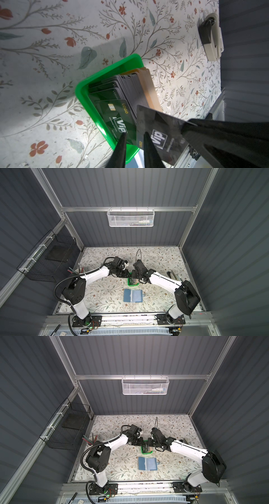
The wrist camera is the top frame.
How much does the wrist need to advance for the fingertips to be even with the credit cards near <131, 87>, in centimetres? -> That'd be 5.0 centimetres.
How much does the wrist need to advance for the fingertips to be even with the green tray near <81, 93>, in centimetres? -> That'd be 2.6 centimetres.
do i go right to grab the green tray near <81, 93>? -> no
